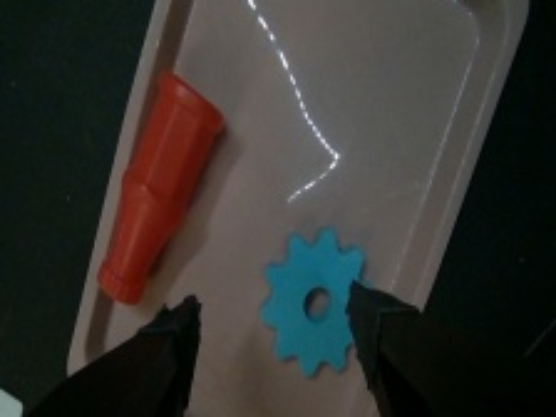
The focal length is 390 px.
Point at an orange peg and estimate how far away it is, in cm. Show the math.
Position in the image: (160, 182)
Edges: (122, 179), (190, 203)
Span in pixels = sqrt((190 - 122)^2 + (203 - 179)^2) = 72 px
Actual span ≈ 2.8 cm
Depth = focal length * actual span / span in pixels = 390 * 2.8 / 72 = 15.2 cm
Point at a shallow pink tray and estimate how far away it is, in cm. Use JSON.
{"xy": [430, 95], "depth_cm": 18.0}
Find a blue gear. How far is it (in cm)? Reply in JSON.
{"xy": [311, 301], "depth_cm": 19.1}
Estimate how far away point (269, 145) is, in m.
0.181
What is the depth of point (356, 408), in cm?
19.6
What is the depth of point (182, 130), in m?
0.151
